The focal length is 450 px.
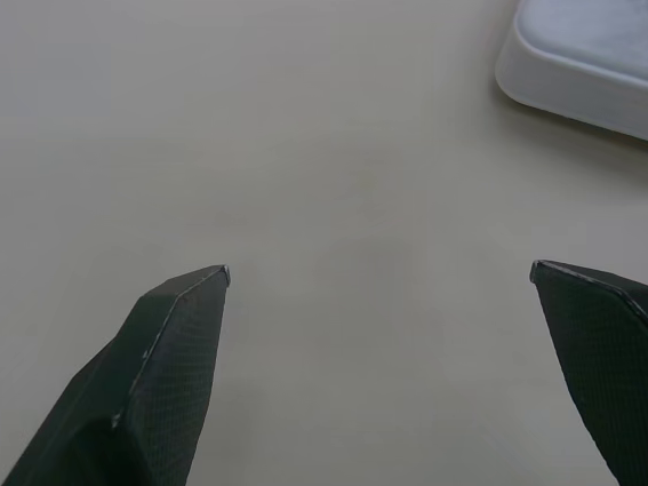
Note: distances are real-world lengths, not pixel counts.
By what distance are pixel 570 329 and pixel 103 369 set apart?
80 millimetres

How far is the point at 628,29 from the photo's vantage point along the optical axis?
15.0 centimetres

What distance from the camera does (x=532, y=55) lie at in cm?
15.3

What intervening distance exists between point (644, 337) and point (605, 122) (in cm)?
12.2

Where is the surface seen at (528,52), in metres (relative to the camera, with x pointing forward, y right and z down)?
(0.154, 0.071, -0.066)

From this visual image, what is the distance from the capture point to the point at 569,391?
0.278 ft

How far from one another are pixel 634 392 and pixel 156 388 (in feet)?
0.231

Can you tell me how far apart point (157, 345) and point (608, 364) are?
71 mm

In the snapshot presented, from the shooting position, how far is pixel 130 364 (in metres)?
0.061

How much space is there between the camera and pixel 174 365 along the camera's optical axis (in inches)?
2.70

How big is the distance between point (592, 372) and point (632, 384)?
0.010 metres

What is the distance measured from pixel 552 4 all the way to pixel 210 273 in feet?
0.502

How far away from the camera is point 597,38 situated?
149 mm

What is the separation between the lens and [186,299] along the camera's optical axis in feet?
0.248

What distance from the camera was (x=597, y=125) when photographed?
0.160 meters

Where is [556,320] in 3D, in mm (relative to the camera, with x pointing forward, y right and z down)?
(90, 47, 16)

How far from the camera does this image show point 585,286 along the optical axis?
8.0cm

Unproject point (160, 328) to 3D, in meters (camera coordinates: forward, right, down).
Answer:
(0.066, -0.024, 0.013)

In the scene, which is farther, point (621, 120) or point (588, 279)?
point (621, 120)

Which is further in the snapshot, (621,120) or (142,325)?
(621,120)
